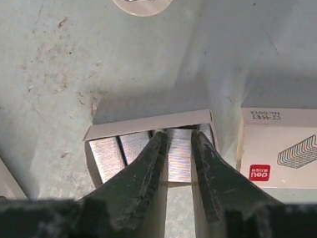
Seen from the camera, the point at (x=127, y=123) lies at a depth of 158 millimeters.
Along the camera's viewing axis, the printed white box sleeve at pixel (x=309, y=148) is 142 millimeters out.
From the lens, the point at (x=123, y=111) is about 161 millimeters away.
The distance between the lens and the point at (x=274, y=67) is 146 millimeters.
